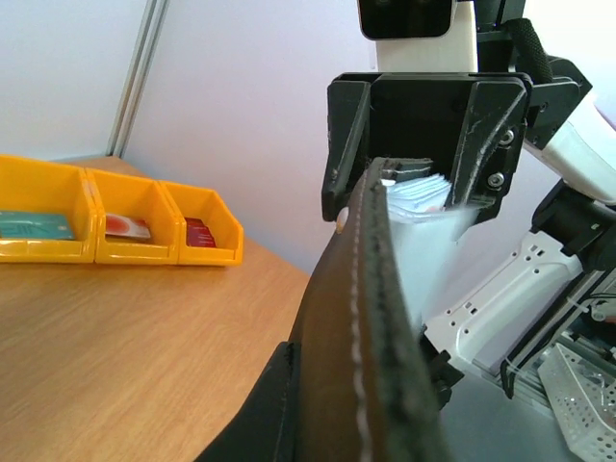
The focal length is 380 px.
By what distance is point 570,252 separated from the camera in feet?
1.406

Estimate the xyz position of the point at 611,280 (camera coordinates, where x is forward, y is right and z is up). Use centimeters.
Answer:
(66.6, 54.8, -9.3)

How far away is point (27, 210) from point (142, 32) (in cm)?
45.2

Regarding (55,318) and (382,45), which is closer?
(382,45)

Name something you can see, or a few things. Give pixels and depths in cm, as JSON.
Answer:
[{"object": "yellow three-compartment tray", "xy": [115, 252], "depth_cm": 53.9}]

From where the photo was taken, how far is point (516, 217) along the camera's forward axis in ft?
2.334

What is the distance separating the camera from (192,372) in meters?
0.467

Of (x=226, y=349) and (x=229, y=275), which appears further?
(x=229, y=275)

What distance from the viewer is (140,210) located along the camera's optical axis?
677 millimetres

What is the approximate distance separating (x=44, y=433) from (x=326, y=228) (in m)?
0.581

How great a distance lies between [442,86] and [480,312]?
0.364m

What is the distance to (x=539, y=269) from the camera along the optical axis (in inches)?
17.42

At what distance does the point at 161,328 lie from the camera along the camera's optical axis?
50.4 cm

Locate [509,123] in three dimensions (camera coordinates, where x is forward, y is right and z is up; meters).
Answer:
(0.161, 0.088, 0.045)

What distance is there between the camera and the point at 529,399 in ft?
2.535

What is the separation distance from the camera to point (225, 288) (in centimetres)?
64.4

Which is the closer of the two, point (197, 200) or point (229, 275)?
point (229, 275)

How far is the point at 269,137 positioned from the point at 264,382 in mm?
758
